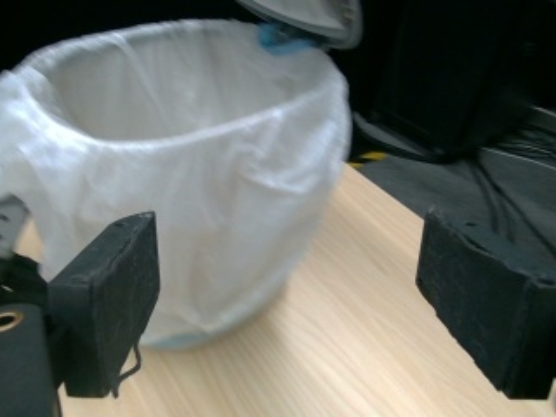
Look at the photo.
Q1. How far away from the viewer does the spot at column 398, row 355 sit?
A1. approximately 37.6 centimeters

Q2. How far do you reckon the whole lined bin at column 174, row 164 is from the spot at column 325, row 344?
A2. approximately 26.1 centimeters

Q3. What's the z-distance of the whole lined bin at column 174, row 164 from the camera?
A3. approximately 19.6 centimeters

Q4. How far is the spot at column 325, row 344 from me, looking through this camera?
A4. approximately 37.7 centimeters

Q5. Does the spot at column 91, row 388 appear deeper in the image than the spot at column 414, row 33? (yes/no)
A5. no

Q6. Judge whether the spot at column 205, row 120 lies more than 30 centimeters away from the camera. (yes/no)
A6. yes

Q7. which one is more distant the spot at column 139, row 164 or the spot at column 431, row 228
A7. the spot at column 139, row 164

